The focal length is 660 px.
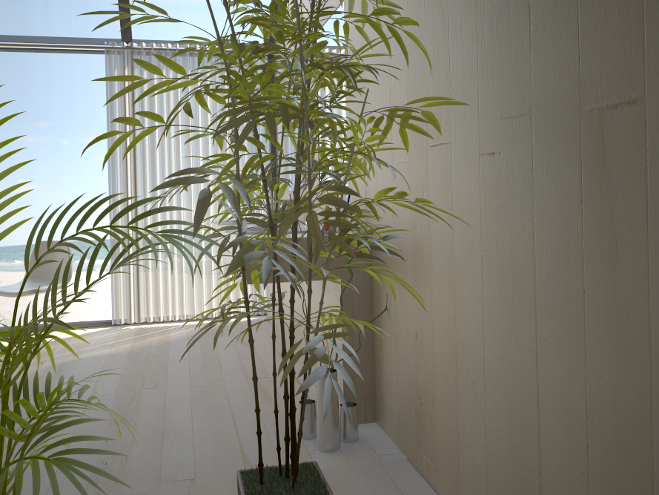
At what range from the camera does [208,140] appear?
16.2ft

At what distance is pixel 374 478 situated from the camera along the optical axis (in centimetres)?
223

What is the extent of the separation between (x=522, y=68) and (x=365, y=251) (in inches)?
23.0

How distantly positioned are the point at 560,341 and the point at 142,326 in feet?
13.3

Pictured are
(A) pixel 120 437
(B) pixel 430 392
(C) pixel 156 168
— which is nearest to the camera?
(B) pixel 430 392

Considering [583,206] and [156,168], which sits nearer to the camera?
[583,206]

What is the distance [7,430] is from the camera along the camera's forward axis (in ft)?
4.25

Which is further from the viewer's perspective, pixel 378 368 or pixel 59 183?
pixel 59 183

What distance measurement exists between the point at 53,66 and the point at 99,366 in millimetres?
12288

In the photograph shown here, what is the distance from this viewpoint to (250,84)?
134 cm

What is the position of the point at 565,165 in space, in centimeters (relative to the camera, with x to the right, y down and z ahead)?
(48, -17, 131)

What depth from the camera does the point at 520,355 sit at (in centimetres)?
155

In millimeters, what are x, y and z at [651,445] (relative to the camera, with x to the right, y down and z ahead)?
(545, 334, 1125)

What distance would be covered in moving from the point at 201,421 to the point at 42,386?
1112 millimetres

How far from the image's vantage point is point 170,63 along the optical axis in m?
1.38

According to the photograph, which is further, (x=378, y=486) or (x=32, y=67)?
(x=32, y=67)

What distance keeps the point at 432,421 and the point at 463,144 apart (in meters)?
0.90

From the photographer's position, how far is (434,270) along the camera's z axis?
2.04 m

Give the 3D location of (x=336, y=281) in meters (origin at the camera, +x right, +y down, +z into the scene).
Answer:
(0.02, 0.07, 1.35)

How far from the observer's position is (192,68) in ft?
16.1

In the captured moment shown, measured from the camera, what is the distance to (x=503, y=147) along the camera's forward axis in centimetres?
156

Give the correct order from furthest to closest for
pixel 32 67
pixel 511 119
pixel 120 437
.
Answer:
pixel 32 67 > pixel 120 437 > pixel 511 119

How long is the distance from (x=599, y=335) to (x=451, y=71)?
2.98 feet
